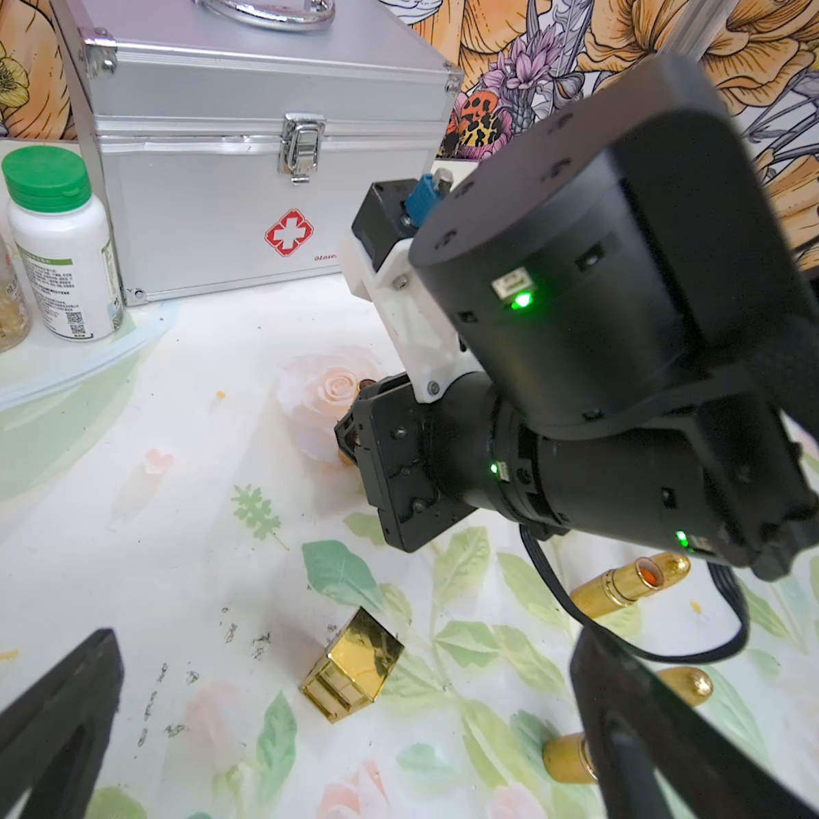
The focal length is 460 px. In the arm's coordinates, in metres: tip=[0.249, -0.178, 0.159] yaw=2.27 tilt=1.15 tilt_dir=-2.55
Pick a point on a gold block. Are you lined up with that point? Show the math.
Gold block: at (350, 672)
Going straight down, the gripper lands at: (277, 727)
Error right in the picture ≈ 0.018 m
Error up in the picture ≈ 0.011 m
Picture right, in the arm's axes = (cos(yaw), sin(yaw)) = (cos(2.27), sin(2.27)) = (-0.644, 0.765)
Picture up, in the arm's axes = (-sin(yaw), cos(yaw)) = (-0.765, -0.644)
Move = error right * picture right + error up * picture up = 0.018 * (-0.644, 0.765) + 0.011 * (-0.765, -0.644) = (-0.020, 0.007) m
Target = tip + move = (0.249, -0.178) + (-0.020, 0.007) = (0.229, -0.171) m
Distance to move = sqrt((-0.020)^2 + 0.007^2) = 0.021 m
Lined up (within 0.02 m)? 0.021 >= 0.02, so no
